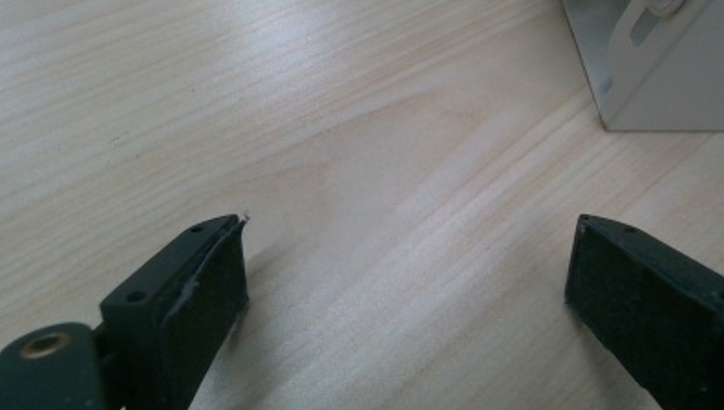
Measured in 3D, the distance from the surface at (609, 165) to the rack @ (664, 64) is 34 mm.
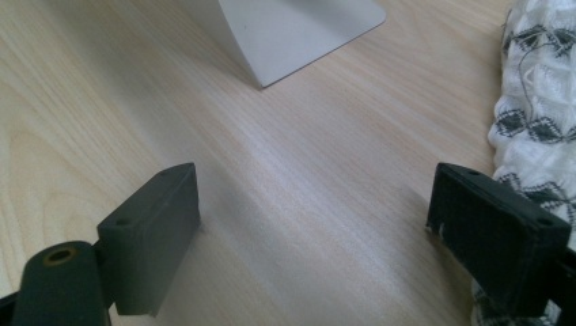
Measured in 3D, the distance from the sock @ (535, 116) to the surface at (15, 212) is 191 mm.
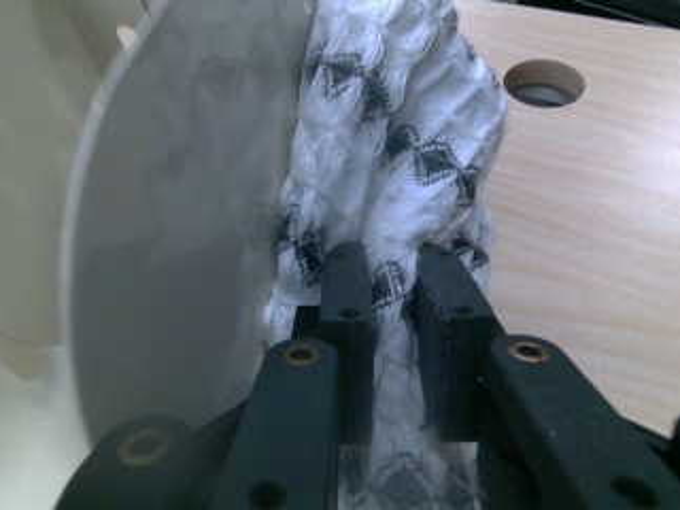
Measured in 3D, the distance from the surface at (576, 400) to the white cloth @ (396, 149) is 73 mm.
